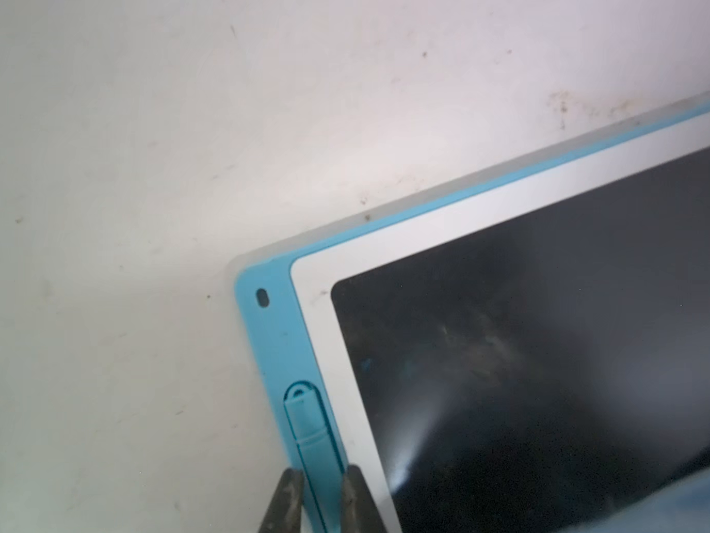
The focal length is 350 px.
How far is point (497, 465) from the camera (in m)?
0.09
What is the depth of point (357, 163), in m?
0.09
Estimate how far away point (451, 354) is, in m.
0.09
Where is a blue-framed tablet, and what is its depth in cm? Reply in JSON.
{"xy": [481, 332], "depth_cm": 9.2}
